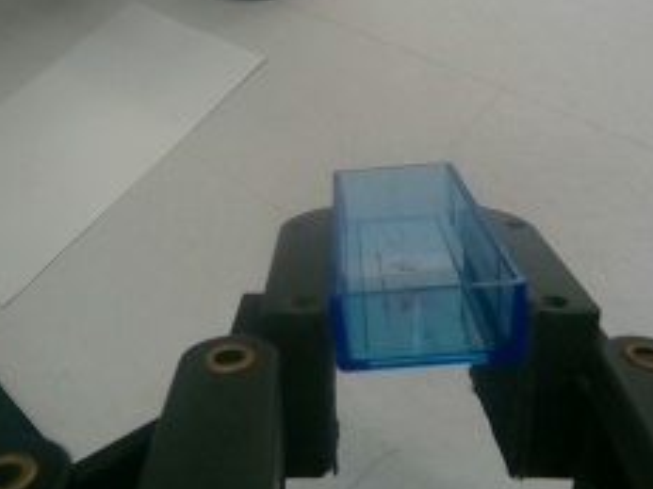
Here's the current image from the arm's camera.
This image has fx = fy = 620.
**I want the one farther from the camera, pixel (318, 445) or pixel (614, 329). Tell me briefly.**
Farther: pixel (614, 329)

**Depth reading at pixel (35, 306)? In centimetres, please. Answer in a sentence.**
I'd estimate 23.0 cm.

**Is pixel (306, 69) out past 61 cm from the camera? Yes or no?**
no

**Could you figure out which of pixel (612, 100) and pixel (224, 363) is farther away? Answer in a sentence.**
Pixel (612, 100) is the more distant one.

